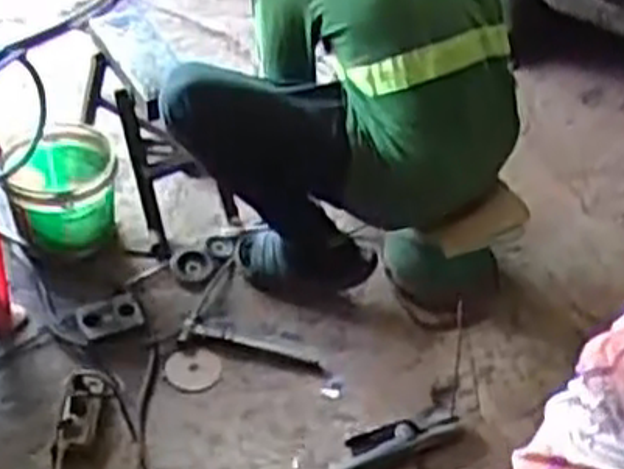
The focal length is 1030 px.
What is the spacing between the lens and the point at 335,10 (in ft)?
5.044

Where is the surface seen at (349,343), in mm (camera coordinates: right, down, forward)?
(62, 180, 1699)

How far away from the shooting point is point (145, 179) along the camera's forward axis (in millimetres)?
1837

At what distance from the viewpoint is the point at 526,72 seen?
6.808 feet

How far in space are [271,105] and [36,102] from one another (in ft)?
1.411

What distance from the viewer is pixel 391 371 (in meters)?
1.673

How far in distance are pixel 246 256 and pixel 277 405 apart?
0.304 m

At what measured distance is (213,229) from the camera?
1.851 metres

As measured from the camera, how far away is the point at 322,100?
1542 millimetres

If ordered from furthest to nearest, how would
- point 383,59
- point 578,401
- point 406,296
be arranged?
point 406,296
point 383,59
point 578,401

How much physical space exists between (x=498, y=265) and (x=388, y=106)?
406mm

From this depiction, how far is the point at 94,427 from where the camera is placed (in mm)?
1524

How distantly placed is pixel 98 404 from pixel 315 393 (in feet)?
1.100

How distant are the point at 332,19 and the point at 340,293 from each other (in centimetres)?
47.0

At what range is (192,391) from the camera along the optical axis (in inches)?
64.09

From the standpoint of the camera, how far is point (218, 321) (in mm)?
1722

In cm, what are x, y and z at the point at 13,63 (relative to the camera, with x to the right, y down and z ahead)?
(-46.0, -26.4, 160.2)

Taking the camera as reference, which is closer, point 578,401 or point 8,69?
point 578,401

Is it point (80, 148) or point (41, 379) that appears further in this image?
point (80, 148)

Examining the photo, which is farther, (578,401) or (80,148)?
(80,148)

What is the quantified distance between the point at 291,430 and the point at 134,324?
31.3 cm

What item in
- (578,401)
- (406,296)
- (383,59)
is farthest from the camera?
(406,296)

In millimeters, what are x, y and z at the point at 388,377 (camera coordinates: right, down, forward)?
(124, 232, 1664)
